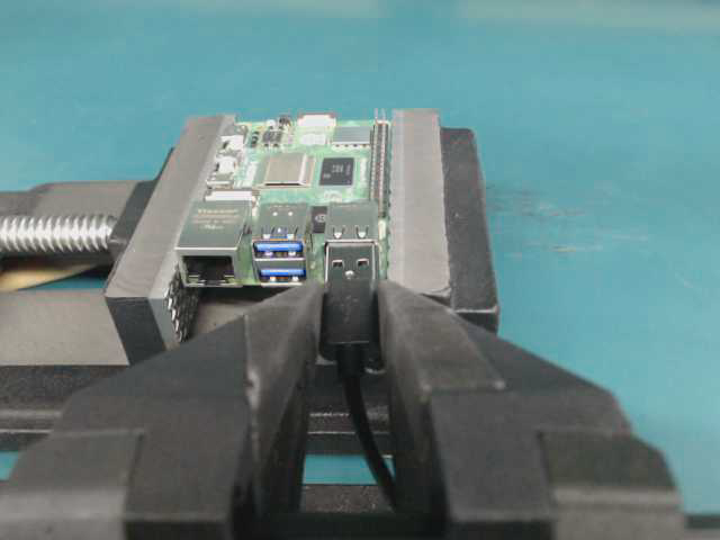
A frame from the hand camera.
* **range the surface at [153, 154] to the surface at [541, 514]:** 31 cm
* **the surface at [545, 516] z distance from camera:** 7 cm
* **measured depth of the surface at [575, 204]:** 29 cm
* **the surface at [153, 154] farther than the surface at [541, 514] by:** 27 cm
* **the surface at [552, 312] / the surface at [575, 204] distance:** 6 cm
* **viewer distance to the surface at [552, 312]:** 24 cm
* **the surface at [134, 26] z-depth:** 46 cm
* **the surface at [134, 26] distance from the surface at [682, 350]:** 38 cm
